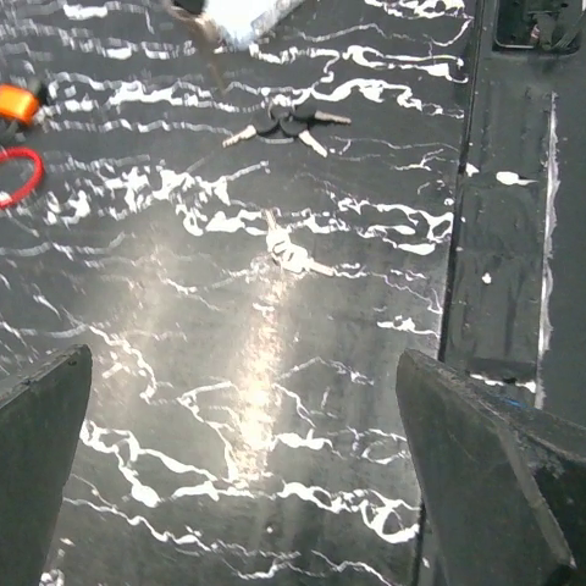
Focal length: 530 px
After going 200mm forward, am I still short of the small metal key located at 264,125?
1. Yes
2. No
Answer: 1
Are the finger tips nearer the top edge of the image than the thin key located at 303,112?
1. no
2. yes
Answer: 1
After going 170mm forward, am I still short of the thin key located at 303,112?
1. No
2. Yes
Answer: 2
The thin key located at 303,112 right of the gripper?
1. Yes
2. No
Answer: 1
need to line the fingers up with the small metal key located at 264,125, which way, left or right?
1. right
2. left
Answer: 1
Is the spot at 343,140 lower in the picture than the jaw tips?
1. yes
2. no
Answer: 2
